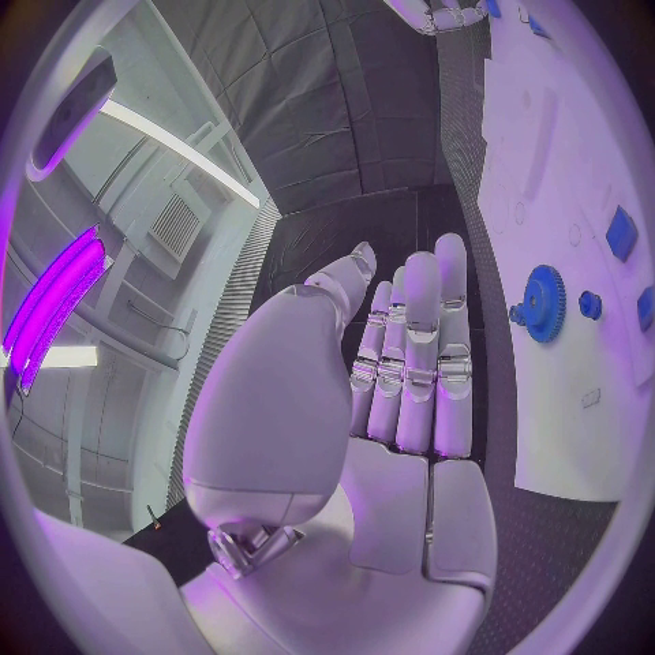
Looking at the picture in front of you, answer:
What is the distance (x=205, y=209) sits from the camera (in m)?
1.574

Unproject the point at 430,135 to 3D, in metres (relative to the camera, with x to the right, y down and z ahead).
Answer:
(0.516, -0.803, 0.681)

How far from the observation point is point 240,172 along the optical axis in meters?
2.030

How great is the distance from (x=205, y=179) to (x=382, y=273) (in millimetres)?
2268

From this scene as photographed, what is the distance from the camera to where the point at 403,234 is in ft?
2.775

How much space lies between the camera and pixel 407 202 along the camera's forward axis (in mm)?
912

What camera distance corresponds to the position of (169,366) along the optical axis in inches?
47.07

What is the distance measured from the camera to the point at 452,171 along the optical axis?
1.237 feet

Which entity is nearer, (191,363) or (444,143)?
(444,143)

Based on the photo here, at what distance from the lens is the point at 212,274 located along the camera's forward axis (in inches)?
56.62

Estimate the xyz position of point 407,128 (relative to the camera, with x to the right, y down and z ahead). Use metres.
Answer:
(0.392, -0.825, 0.696)

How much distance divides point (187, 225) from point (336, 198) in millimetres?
1485

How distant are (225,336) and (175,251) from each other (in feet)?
3.290

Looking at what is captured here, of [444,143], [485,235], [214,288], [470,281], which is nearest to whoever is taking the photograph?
[485,235]

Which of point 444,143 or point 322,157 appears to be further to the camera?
point 322,157

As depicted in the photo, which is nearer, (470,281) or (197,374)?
(470,281)

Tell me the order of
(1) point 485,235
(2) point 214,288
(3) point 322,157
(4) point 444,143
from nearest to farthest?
(1) point 485,235
(4) point 444,143
(3) point 322,157
(2) point 214,288

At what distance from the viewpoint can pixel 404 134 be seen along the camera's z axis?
72.5 cm

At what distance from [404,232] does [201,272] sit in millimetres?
1783

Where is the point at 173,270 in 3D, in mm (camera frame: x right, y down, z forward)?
(-1518, -441, 1365)

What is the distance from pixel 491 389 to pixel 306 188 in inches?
53.05

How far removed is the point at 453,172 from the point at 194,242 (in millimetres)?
2198

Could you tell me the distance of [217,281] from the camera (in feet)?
4.501
